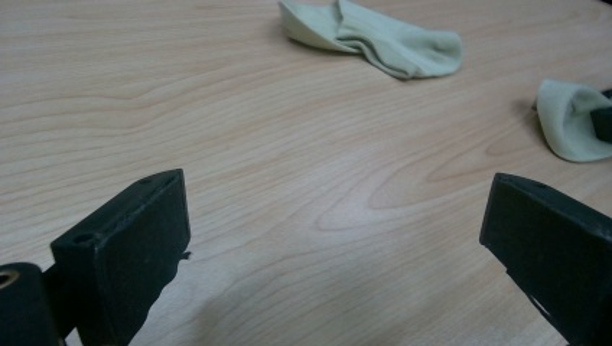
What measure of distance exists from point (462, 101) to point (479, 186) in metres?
0.080

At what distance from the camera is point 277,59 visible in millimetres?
223

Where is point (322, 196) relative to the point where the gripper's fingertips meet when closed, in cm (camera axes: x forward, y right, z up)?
(3.4, -0.2, -0.4)

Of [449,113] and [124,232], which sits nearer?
[124,232]

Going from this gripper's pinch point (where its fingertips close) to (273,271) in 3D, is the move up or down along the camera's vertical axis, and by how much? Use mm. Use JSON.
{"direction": "down", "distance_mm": 31}

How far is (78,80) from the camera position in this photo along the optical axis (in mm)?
182

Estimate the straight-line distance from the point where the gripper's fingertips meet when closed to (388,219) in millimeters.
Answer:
44

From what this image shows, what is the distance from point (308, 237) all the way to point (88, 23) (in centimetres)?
22.8

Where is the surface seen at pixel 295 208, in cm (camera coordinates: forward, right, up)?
(14.2, -0.5, -1.6)

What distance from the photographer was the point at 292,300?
11.4 cm

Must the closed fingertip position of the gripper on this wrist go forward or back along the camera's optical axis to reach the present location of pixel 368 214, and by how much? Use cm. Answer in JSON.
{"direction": "forward", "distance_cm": 3.1}

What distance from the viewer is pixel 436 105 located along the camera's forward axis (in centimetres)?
21.0

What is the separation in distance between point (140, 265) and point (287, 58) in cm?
19.1

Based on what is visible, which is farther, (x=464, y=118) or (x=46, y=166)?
(x=464, y=118)

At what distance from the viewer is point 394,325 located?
0.371ft

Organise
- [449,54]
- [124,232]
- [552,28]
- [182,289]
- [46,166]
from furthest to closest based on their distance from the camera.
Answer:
[552,28] → [449,54] → [46,166] → [182,289] → [124,232]

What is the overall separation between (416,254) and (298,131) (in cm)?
8.8

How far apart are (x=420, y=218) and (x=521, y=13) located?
35.7 cm

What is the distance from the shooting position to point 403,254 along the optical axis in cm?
13.3

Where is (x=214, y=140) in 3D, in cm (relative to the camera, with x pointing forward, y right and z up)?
(16.3, -4.8, 1.7)

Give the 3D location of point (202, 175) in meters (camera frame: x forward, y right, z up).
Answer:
(0.148, -0.049, -0.001)

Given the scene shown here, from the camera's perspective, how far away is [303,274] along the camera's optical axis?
0.121 meters

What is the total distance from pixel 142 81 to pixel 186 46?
0.048 m

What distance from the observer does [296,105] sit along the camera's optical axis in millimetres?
191

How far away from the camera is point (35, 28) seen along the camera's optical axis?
213mm

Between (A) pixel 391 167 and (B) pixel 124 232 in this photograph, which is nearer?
(B) pixel 124 232

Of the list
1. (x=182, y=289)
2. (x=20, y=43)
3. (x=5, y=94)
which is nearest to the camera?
(x=182, y=289)
